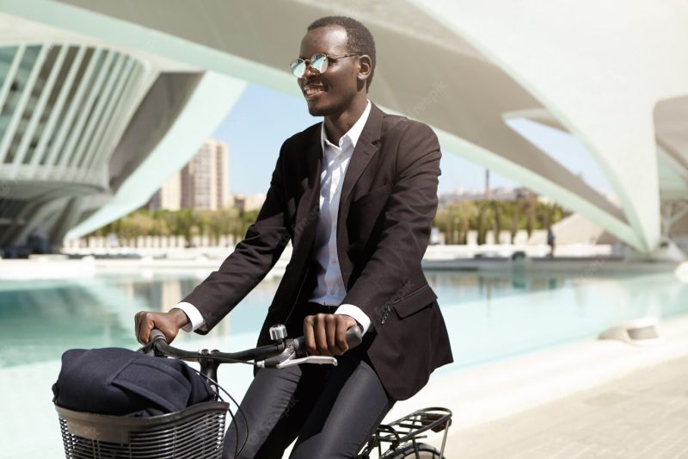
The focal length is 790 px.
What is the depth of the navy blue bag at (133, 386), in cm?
148.8
